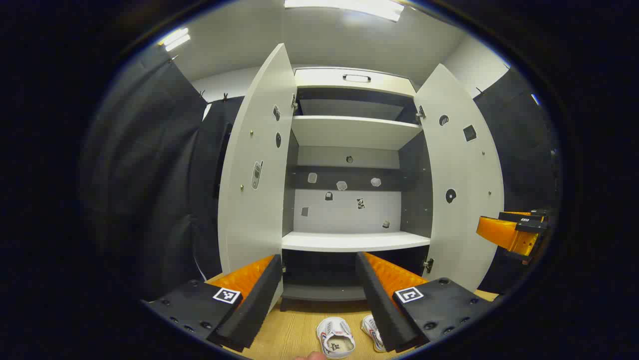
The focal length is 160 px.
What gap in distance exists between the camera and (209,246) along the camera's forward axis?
77.6 cm

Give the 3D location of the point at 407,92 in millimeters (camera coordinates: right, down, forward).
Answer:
(361, -418, 474)

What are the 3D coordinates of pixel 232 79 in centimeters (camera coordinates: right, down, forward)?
(-85.4, -115.5, 108.0)

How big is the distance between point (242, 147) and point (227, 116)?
1.06 meters

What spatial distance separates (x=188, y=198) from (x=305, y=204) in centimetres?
73.7

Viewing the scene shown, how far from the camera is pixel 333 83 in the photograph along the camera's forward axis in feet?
1.67

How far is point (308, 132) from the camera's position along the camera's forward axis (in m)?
0.61

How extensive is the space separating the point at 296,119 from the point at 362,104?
32.0 cm

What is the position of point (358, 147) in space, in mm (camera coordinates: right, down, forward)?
(189, -191, 731)

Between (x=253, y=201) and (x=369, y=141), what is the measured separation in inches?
22.67

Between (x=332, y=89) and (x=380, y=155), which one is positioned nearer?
(x=332, y=89)

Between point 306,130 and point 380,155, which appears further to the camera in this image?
point 380,155

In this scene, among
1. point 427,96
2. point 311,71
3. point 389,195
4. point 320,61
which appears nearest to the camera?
point 427,96

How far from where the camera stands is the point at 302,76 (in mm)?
526

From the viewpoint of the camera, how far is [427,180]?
46.3 cm

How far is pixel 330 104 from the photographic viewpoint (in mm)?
644

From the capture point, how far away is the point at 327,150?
73.5 centimetres

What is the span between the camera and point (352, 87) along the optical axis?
1.666ft

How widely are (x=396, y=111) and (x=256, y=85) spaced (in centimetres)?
64.5

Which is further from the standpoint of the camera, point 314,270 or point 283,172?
point 314,270

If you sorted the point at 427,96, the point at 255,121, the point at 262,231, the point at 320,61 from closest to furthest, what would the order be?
the point at 255,121, the point at 262,231, the point at 427,96, the point at 320,61

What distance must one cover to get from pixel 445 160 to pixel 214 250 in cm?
127.9

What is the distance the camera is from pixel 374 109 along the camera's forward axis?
2.080ft
